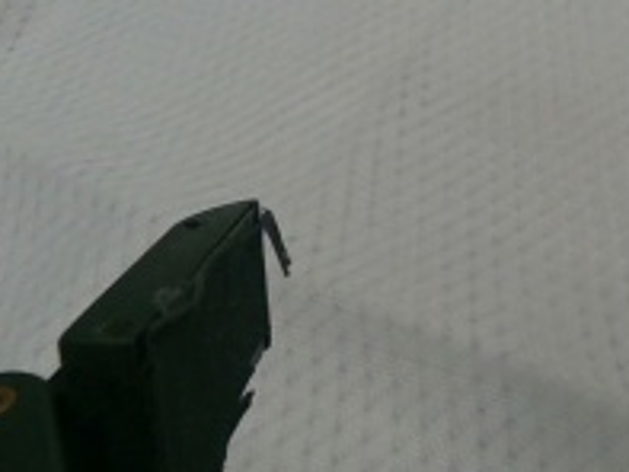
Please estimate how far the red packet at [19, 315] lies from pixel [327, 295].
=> I can't find the red packet in this picture.
